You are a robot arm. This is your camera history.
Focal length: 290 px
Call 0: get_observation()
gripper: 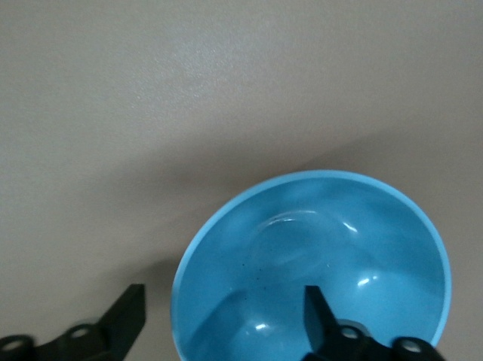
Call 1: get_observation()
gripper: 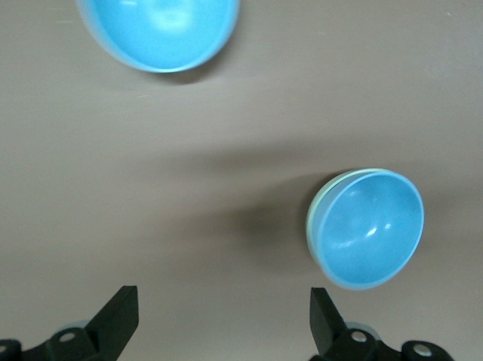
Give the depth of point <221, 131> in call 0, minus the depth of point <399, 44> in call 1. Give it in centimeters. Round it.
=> -17 centimeters
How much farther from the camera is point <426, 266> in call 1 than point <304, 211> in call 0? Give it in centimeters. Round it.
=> 24 centimeters
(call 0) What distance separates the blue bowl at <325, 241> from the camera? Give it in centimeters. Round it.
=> about 18 centimeters
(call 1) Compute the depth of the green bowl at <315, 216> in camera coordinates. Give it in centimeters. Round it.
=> about 33 centimeters
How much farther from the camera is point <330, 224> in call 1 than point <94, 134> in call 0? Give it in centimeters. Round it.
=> 21 centimeters
